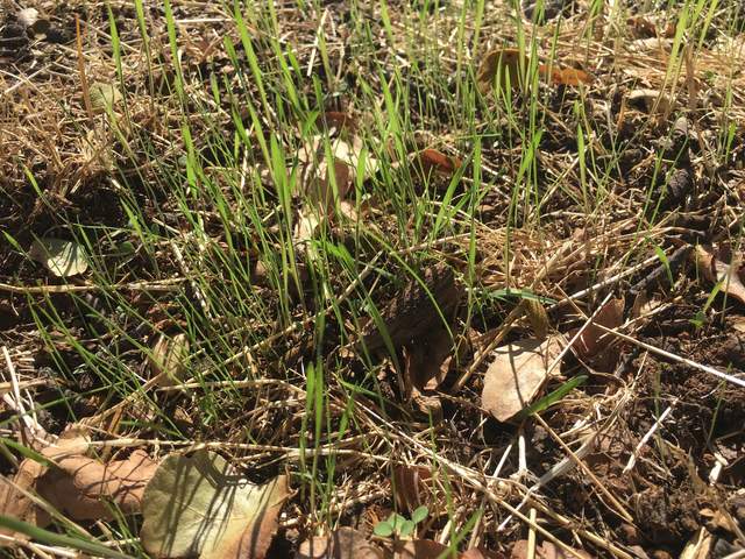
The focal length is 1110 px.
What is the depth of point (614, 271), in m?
0.580
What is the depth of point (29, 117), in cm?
65.9
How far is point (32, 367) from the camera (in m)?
0.573
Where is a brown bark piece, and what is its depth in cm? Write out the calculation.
Position in the image: (414, 310)
Edges: (359, 349), (454, 277)
Apparent size = √((454 - 359)² + (349 - 277)²) = 119 px
Actual size ≈ 6.0 cm
Depth = focal length · actual size / apparent size = 1110 · 6.0 / 119 = 56.0 cm
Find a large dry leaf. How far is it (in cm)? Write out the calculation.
Position in the image: (97, 486)
Edges: (37, 492), (151, 476)
Apparent size = √((151 - 37)² + (492 - 476)²) = 115 px
Actual size ≈ 5.4 cm
Depth = focal length · actual size / apparent size = 1110 · 5.4 / 115 = 52.1 cm
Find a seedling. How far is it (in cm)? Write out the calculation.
Position in the image: (401, 524)
Edges: (375, 533), (428, 512)
Apparent size = √((428 - 375)² + (533 - 512)²) = 57 px
Actual size ≈ 2.6 cm
Depth = focal length · actual size / apparent size = 1110 · 2.6 / 57 = 50.6 cm
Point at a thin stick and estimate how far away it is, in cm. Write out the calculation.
Position in the image: (587, 472)
Edges: (536, 414), (632, 522)
Apparent size = √((632 - 536)² + (522 - 414)²) = 144 px
Actual size ≈ 6.6 cm
Depth = focal length · actual size / apparent size = 1110 · 6.6 / 144 = 50.9 cm
